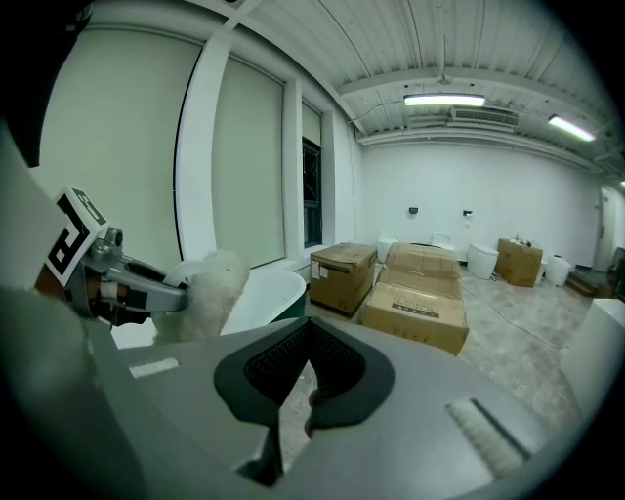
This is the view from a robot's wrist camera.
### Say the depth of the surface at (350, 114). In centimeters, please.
I'd say 187.7 centimeters.

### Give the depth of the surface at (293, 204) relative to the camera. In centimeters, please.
Around 141.6 centimeters.

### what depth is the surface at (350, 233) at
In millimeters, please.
2484 millimeters or so.

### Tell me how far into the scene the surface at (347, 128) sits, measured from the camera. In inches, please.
It's roughly 82.7 inches from the lens.

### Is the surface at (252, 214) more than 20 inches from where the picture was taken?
Yes.

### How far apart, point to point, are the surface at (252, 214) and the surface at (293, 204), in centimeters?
About 41.2 centimeters apart.

